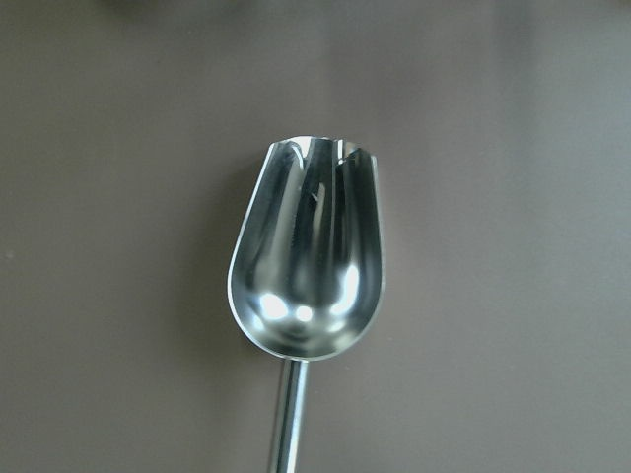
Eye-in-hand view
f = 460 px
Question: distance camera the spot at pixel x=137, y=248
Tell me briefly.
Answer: Its depth is about 317 mm.

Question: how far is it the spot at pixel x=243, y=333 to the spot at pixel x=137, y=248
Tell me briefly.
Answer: roughly 94 mm

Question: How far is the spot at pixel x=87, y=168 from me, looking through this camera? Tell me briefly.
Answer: Depth: 315 mm.

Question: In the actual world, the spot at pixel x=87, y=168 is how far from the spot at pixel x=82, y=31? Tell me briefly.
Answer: About 93 mm.

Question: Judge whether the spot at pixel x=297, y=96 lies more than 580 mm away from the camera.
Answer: no

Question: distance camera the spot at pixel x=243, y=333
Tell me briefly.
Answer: The camera is 317 mm from the spot at pixel x=243, y=333.

